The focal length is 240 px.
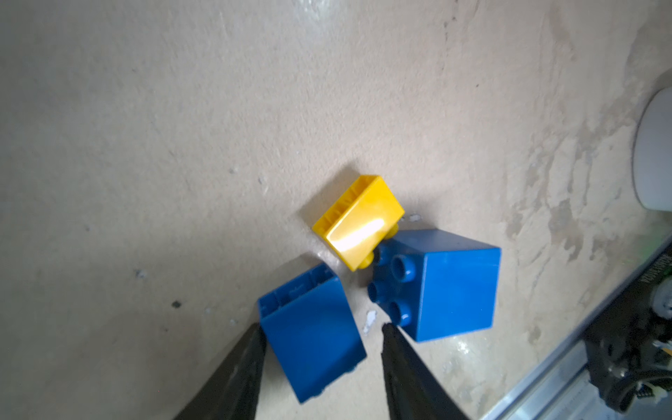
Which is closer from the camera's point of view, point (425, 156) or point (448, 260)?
point (448, 260)

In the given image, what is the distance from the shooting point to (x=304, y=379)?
8.9cm

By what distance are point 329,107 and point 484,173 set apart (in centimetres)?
9.5

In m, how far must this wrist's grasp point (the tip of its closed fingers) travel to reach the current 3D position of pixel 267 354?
0.026

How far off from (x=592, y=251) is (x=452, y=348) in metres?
0.137

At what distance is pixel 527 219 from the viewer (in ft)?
0.481

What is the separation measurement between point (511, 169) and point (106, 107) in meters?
0.189

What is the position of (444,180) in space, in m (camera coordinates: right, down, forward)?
(0.062, -0.011, 0.121)

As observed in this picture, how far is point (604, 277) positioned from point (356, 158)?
9.14 inches

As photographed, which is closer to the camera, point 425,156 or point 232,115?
point 232,115

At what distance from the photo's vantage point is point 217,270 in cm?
9.0

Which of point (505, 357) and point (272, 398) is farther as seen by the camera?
point (505, 357)

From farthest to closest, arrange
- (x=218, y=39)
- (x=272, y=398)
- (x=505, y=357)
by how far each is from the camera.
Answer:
(x=505, y=357)
(x=272, y=398)
(x=218, y=39)

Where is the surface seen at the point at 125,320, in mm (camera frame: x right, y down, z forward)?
(-69, 38, 82)

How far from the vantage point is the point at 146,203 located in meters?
0.080

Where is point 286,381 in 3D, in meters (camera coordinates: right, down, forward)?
(-0.017, 0.074, 0.105)

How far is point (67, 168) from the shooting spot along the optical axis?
0.073 meters

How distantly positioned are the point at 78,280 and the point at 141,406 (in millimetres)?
49

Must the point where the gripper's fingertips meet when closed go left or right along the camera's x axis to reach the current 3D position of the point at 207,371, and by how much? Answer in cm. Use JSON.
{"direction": "left", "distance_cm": 4.5}

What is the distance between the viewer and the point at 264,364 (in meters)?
0.101

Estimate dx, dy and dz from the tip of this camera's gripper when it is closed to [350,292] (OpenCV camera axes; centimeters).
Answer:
(1.3, -1.2, 1.6)

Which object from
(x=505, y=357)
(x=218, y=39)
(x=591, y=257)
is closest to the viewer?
(x=218, y=39)

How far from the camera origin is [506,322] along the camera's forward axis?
0.151 meters

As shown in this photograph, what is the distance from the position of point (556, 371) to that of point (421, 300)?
0.188 metres

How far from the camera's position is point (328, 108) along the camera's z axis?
3.83 inches

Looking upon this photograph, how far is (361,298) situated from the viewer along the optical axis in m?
0.113

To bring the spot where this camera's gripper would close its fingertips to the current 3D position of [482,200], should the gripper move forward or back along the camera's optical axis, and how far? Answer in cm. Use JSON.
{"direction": "forward", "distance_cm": 3.8}
